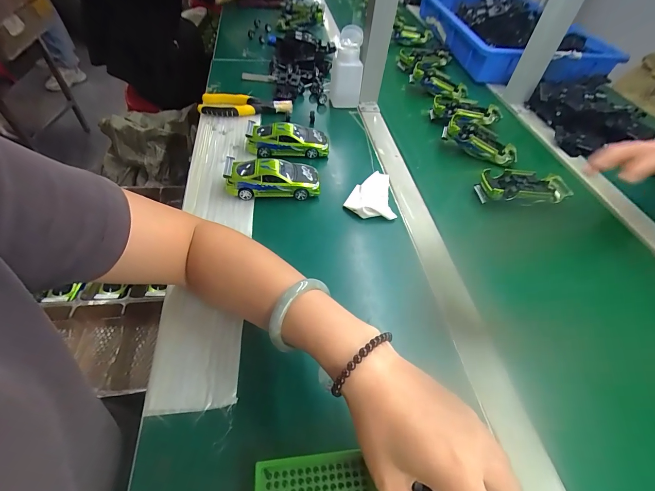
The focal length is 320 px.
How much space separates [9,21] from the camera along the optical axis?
3.885ft

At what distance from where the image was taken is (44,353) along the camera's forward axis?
20.5 cm

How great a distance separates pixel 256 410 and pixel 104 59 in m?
1.191

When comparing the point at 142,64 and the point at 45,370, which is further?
the point at 142,64

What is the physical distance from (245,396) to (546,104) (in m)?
0.748

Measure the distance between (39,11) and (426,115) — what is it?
164.3 centimetres

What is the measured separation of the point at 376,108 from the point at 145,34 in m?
0.864

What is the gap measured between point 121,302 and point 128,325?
0.131ft

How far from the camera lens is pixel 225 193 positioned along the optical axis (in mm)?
454

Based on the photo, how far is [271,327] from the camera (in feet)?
0.817

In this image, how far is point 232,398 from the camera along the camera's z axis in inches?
11.32

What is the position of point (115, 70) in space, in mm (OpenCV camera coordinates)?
(-656, -540, 985)

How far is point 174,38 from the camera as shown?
104.8 cm

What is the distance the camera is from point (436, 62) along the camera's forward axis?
2.560 feet

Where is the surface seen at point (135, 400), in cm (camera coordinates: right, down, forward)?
(-27.7, 22.3, 45.9)

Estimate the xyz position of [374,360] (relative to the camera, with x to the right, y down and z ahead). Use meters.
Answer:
(0.031, 0.077, 0.214)

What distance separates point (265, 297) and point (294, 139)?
31.6cm

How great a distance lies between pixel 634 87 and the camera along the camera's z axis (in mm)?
1194

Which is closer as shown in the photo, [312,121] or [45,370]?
[45,370]

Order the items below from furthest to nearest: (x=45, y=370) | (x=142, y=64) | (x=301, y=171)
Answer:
(x=142, y=64), (x=301, y=171), (x=45, y=370)

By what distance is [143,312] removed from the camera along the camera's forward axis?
55.6 centimetres

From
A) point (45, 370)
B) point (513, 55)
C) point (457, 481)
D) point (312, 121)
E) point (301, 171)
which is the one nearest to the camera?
point (457, 481)

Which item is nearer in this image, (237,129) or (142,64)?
(237,129)
